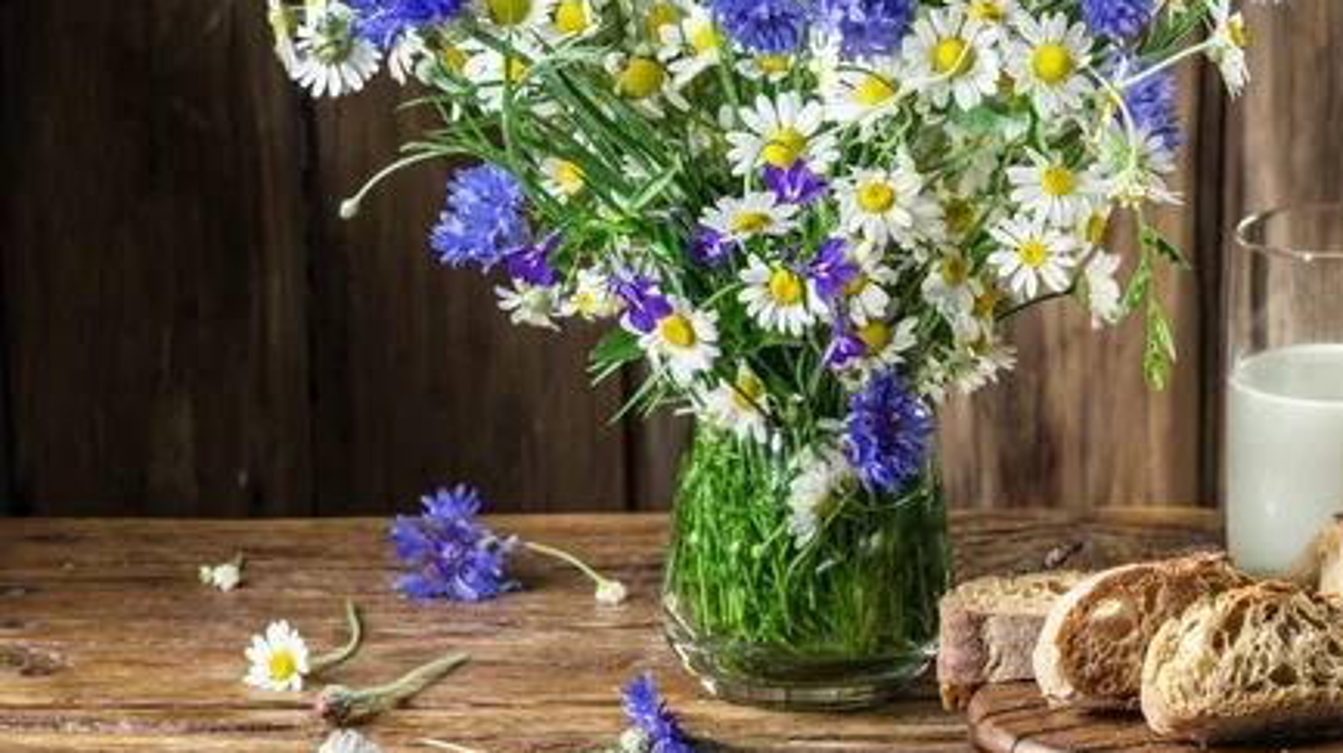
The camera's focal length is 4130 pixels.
Prompt: Now find how far the bouquet of wildflowers located at <798, 48> is from the glass vase located at <801, 581>.
Response: Approximately 0.2 m.

Prompt: Depth reading at the bouquet of wildflowers located at <798, 48>?
Response: That's 1.3 m.

Prompt: Width across the glass vase located at <801, 581>, please.
Response: I'd say 0.1 m.

